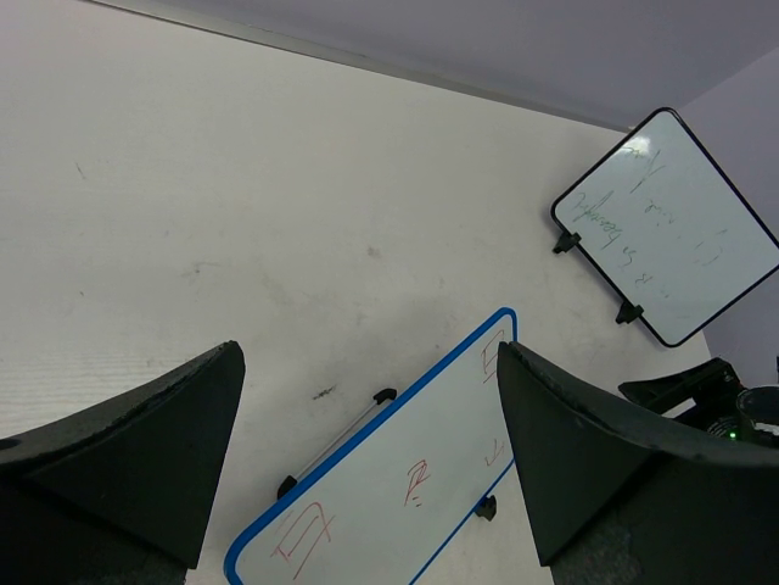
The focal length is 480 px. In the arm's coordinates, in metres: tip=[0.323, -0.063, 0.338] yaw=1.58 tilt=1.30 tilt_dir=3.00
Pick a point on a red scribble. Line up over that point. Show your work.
Red scribble: pixel (314, 508)
Spot straight below the gripper: (210, 436)
Offset right in the image: about 0.050 m
Offset up in the image: about -0.052 m
Image right, in the arm's axes = (cos(yaw), sin(yaw)) = (cos(1.58), sin(1.58)) = (-0.009, 1.000)
Image up, in the arm's axes = (-sin(yaw), cos(yaw)) = (-1.000, -0.009)
Move = offset right * image right + offset up * image up = 0.050 * (-0.009, 1.000) + (-0.052) * (-1.000, -0.009) = (0.052, 0.050) m
New position = tip + move = (0.323, -0.063) + (0.052, 0.050) = (0.375, -0.013) m
Length of the move = sqrt(0.052^2 + 0.050^2) = 0.072 m
Lined up before the move (within 0.02 m)? 0.072 >= 0.02, so no
